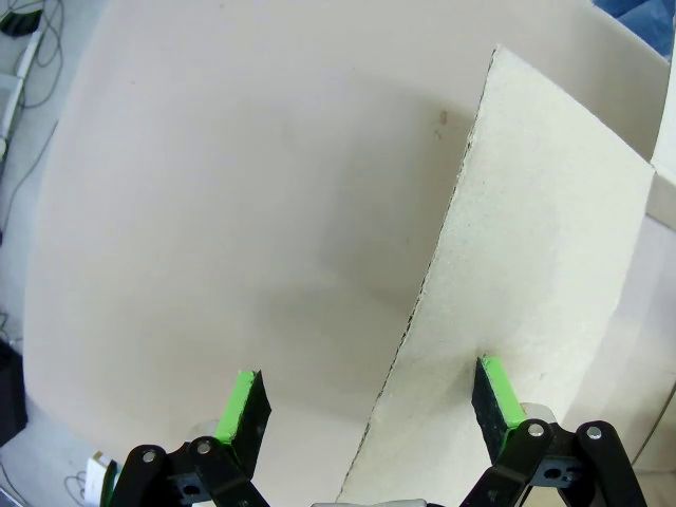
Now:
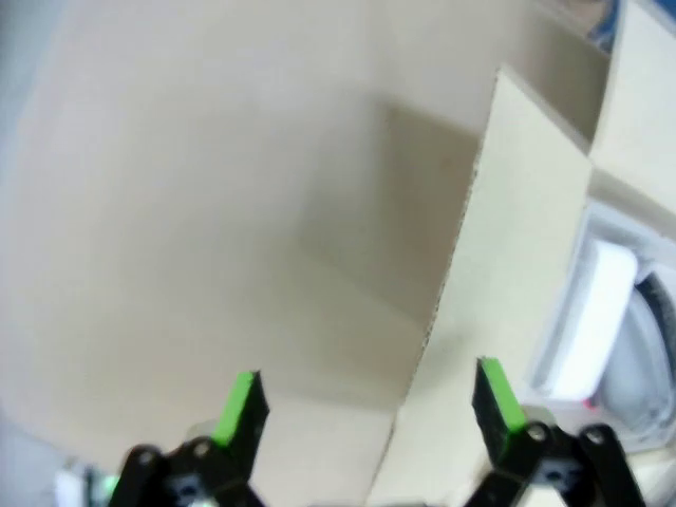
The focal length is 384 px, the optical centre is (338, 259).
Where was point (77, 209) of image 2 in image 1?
[109, 197]
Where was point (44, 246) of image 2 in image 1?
[74, 232]
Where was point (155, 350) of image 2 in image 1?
[177, 348]
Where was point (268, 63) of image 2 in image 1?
[311, 56]
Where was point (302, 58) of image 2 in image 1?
[347, 51]
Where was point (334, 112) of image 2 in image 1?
[379, 109]
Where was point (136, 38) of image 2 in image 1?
[177, 28]
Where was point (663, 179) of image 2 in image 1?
out of view
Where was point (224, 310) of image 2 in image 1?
[250, 313]
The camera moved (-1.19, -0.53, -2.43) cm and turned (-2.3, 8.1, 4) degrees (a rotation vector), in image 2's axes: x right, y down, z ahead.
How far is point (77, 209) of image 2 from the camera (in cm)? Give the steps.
In image 1: (109, 197)
Lens distortion: too large to triangulate
Estimated depth ≈ 27.3 cm
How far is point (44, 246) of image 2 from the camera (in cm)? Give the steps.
In image 1: (74, 232)
Lens distortion: too large to triangulate
Estimated depth ≈ 27.6 cm
